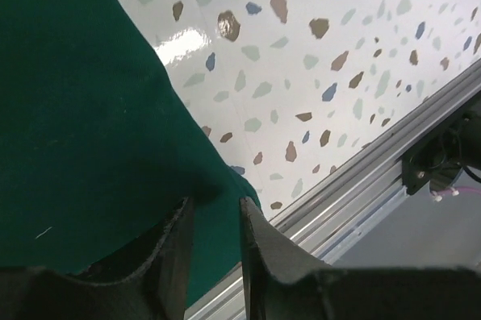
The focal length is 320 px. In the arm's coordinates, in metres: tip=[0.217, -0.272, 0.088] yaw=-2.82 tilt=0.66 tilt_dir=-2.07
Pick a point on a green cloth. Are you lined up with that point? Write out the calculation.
Green cloth: pixel (88, 147)
Where the gripper would land if lowered vertically: (202, 185)
Error right in the image ≈ -0.049 m
Error up in the image ≈ 0.027 m
Image right, in the arm's axes = (cos(yaw), sin(yaw)) = (cos(-2.82), sin(-2.82)) = (-0.949, -0.316)
Image up, in the arm's axes = (-sin(yaw), cos(yaw)) = (0.316, -0.949)
Move = error right × image right + error up × image up = -0.049 × (-0.949, -0.316) + 0.027 × (0.316, -0.949) = (0.055, -0.010) m
Goal = tip + move = (0.217, -0.272) + (0.055, -0.010) = (0.272, -0.282) m
Length of the move = √(0.055² + (-0.010)²) = 0.056 m
Lined up (within 0.02 m)? 0.056 ≥ 0.02, so no
